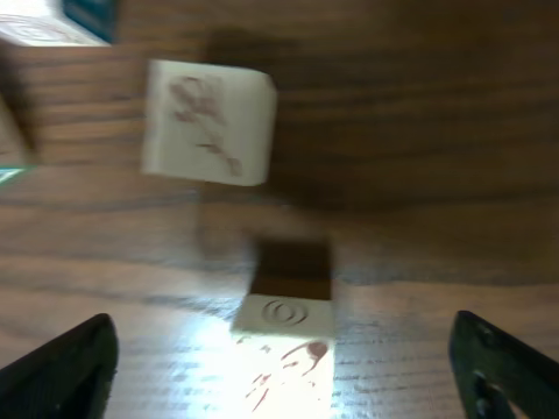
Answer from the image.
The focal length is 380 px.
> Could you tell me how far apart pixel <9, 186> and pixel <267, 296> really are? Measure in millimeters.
104mm or so.
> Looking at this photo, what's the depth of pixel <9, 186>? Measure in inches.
It's 5.4in away.
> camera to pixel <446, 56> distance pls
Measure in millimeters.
123mm.
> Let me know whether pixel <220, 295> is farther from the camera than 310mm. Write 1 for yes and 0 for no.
0
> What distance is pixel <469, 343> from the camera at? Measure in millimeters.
About 87mm from the camera.
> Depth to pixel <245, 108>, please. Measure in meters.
The depth is 0.101m.
